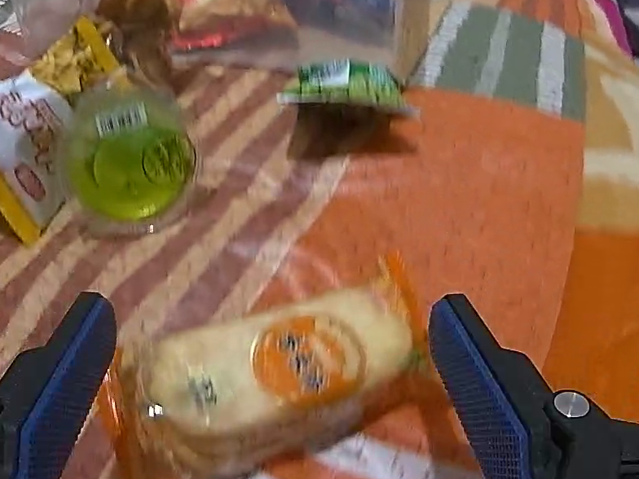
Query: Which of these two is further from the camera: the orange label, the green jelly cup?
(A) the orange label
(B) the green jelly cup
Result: (B) the green jelly cup
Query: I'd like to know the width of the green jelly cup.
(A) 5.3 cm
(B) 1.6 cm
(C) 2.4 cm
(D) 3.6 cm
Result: (A) 5.3 cm
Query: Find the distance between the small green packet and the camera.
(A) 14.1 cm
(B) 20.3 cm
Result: (B) 20.3 cm
